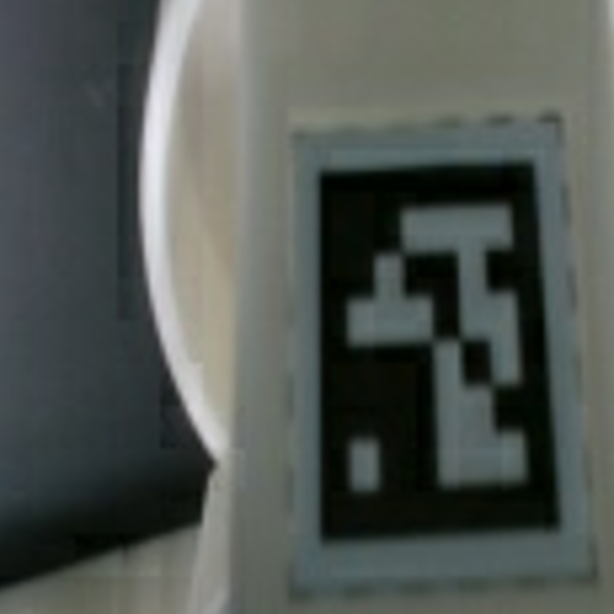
> What is the Euclidean distance between the surface at (120,312) and the surface at (210,440)? Roughly is fine.
4 cm.
> Tell me the distance between the camera and the surface at (13,419). Roughly is fine.
19 cm.
> checking depth order, the surface at (104,429) or the surface at (210,440) nearer the camera?
The surface at (210,440).
> Find the distance between the surface at (34,520) and the surface at (194,477). Roughly is fine.
4 cm.
> Guess how far the surface at (34,520) is from the lens. Roughly is fine.
21 cm.
> If I'm looking through this camera, how far away is the surface at (130,552)? Roughly is fine.
21 cm.
> Estimate how far from the lens the surface at (194,477) is. Roughly is fine.
20 cm.
